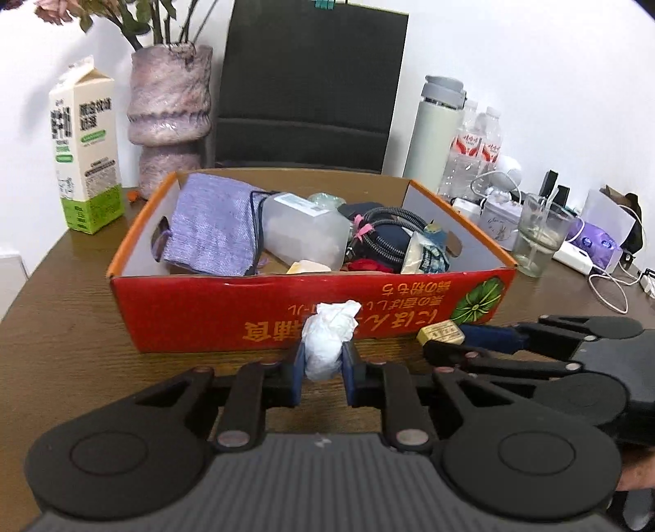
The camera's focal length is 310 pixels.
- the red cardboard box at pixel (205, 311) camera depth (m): 0.183
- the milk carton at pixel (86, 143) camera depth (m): 0.261
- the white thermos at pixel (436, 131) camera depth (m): 0.401
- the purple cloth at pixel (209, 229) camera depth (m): 0.271
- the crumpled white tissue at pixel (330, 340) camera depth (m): 0.145
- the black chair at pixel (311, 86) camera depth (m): 0.367
